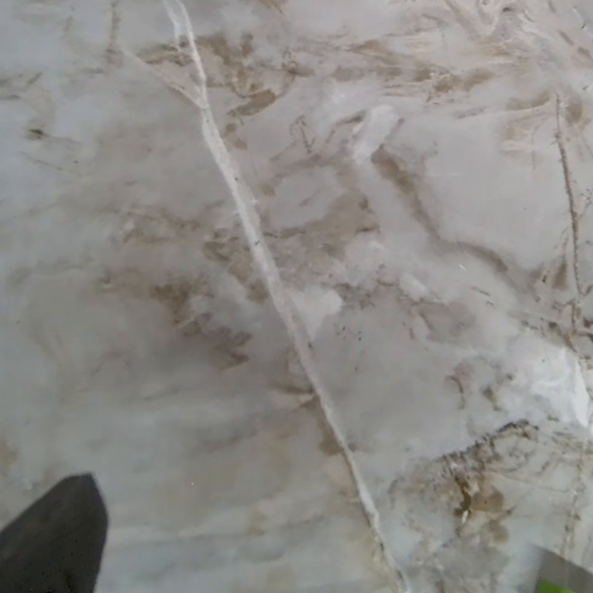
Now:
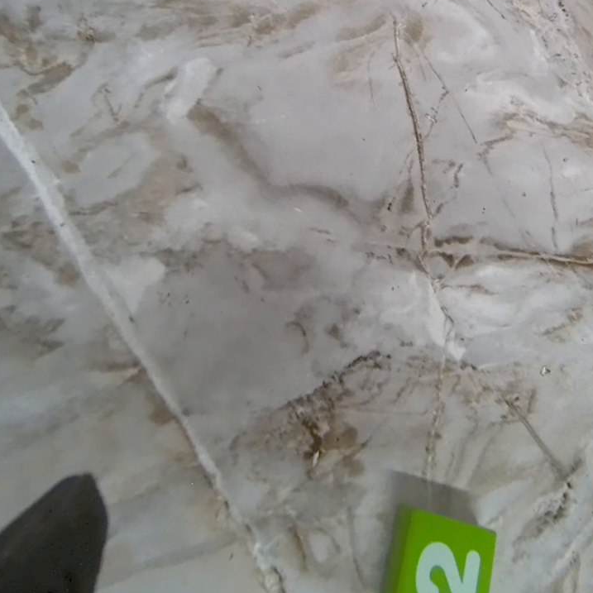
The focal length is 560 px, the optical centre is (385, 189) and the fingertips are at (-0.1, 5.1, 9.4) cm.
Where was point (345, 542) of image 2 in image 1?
out of view
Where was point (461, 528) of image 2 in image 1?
out of view
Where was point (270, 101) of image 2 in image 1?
[443, 157]
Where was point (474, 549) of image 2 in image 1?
out of view
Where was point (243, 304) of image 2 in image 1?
[409, 350]
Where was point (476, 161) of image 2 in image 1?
out of view
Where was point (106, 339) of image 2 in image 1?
[286, 361]
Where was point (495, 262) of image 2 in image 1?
out of view
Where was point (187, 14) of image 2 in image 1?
[376, 62]
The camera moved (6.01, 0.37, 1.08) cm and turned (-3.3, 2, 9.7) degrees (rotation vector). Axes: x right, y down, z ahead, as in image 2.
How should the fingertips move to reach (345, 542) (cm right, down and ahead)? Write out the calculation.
Same point in image 1: out of view, so can't triangulate
Estimated depth ≈ 18.2 cm
Right of the camera ≈ -1.3 cm
Down from the camera ≈ 10.7 cm
From the fingertips = (right, down, depth) − fingertips = (-1.3, 10.7, 18.2) − (-0.1, 5.1, 9.4) = (-1.2, 5.6, 8.8) cm
Between the fingers? no
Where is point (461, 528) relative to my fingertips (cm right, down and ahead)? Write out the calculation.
Same point in image 1: out of view, so can't triangulate
Estimated depth ≈ 17.8 cm
Right of the camera ≈ 2.4 cm
Down from the camera ≈ 10.0 cm
From the fingertips = (right, down, depth) − fingertips = (2.4, 10.0, 17.8) − (-0.1, 5.1, 9.4) = (2.5, 4.9, 8.4) cm
Between the fingers? no
